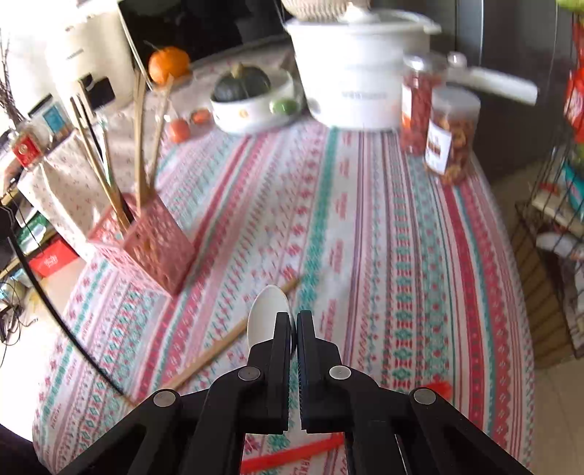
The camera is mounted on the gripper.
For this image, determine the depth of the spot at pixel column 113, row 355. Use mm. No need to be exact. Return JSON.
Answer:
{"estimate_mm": 242}
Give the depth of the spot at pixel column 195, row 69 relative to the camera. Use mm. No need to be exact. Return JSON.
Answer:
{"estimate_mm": 506}
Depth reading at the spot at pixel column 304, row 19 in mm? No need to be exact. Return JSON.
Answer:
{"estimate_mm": 334}
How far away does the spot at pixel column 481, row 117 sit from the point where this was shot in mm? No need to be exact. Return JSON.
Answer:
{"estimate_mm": 448}
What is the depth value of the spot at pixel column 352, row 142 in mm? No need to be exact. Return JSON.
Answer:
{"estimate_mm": 387}
